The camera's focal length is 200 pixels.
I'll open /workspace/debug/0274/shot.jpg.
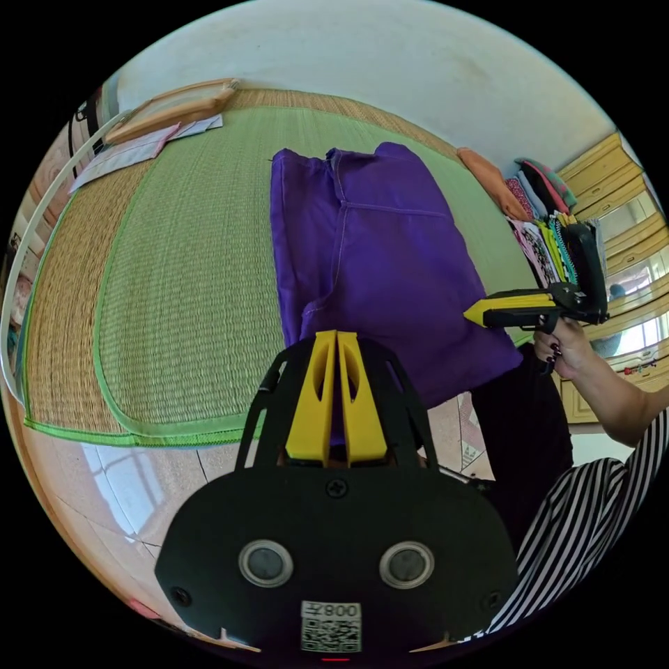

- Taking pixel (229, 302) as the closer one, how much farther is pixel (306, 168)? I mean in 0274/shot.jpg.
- approx. 2 inches
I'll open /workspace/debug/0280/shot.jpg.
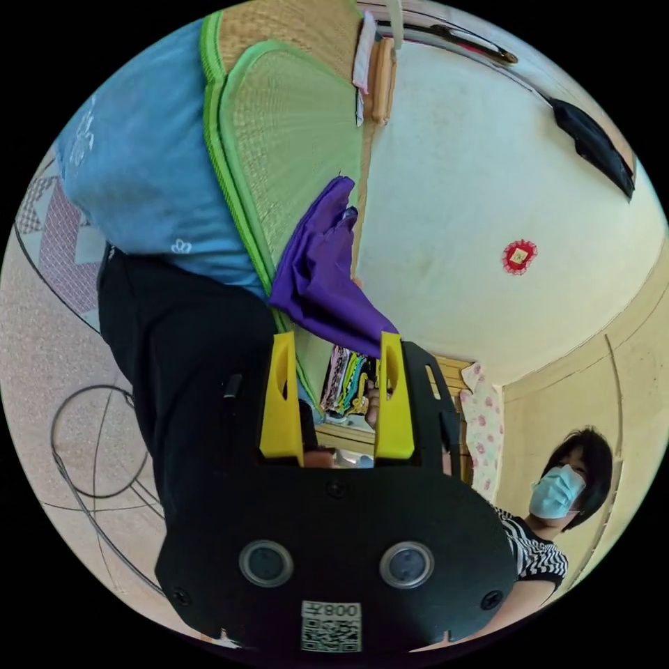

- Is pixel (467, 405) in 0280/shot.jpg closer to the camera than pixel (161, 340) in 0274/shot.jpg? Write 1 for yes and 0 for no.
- 0
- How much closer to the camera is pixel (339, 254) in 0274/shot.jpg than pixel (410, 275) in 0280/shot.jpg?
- 64 inches
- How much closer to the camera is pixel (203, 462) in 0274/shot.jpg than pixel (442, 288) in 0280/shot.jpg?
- 42 inches
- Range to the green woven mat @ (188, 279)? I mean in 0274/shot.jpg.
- approx. 10 inches
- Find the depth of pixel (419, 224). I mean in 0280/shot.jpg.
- approx. 56 inches
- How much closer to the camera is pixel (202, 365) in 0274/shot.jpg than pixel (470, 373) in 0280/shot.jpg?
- 100 inches
